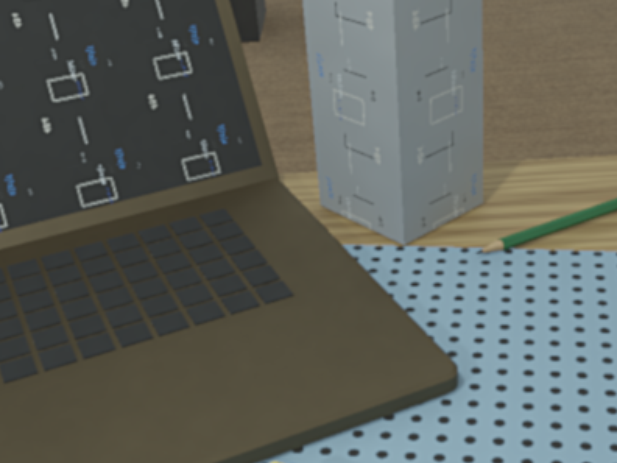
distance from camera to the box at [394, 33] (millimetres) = 555
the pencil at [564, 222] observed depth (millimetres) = 615
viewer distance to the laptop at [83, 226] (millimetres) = 645
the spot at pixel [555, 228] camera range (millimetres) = 612
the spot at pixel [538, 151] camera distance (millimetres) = 2474
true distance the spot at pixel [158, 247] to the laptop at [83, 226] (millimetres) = 59
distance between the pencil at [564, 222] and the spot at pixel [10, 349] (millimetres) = 314
